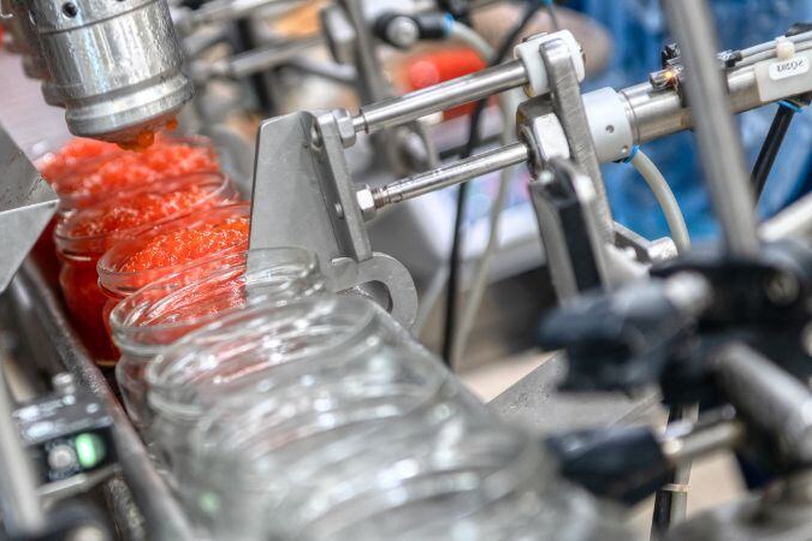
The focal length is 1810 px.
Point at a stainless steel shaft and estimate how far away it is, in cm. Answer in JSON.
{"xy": [440, 97], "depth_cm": 66.5}
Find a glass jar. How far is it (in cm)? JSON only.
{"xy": [261, 361], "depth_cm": 58.4}
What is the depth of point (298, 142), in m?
0.680
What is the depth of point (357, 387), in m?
0.549
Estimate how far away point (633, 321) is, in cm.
51.9
